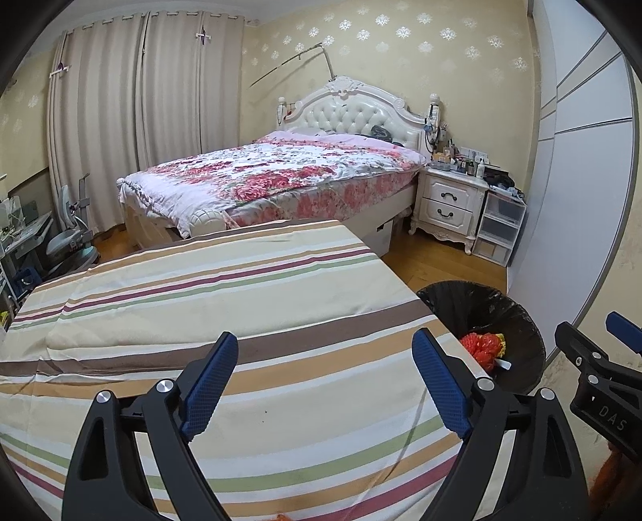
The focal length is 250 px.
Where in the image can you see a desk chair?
[72, 240]

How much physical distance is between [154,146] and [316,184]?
7.758 feet

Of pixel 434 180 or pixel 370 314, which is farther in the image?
pixel 434 180

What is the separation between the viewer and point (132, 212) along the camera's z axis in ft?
4.51

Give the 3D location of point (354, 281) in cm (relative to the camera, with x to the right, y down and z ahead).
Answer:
(3.9, 1.6, 31.2)

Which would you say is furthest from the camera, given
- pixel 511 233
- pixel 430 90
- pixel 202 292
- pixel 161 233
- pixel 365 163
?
pixel 430 90

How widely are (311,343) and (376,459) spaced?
12.7 centimetres

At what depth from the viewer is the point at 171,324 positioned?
0.24 metres

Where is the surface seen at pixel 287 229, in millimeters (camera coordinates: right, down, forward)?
(-68, -74, 441)

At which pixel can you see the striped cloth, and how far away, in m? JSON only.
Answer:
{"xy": [200, 289], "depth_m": 0.296}

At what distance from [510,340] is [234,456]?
0.49 metres

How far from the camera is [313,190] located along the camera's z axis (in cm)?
83.5

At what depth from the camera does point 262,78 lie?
245.5 centimetres

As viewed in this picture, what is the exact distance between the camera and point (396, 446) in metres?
0.14

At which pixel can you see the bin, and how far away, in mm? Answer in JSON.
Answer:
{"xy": [517, 316], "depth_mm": 362}

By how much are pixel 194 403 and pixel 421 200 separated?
1904 millimetres

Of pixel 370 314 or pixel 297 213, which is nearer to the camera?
pixel 370 314

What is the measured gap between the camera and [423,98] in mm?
1647

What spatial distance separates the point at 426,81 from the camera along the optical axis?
1542mm

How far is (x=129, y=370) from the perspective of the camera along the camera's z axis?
0.18m
